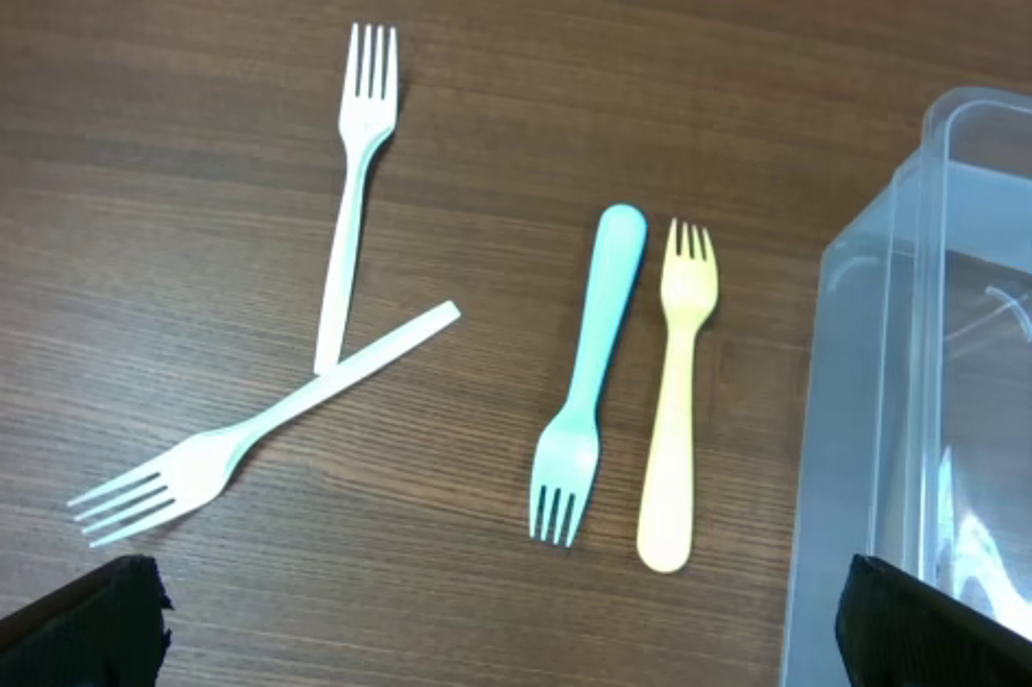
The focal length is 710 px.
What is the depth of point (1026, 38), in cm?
39.6
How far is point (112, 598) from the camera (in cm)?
8.3
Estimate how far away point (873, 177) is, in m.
0.36
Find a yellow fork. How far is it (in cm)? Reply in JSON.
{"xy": [690, 262], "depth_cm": 32.4}
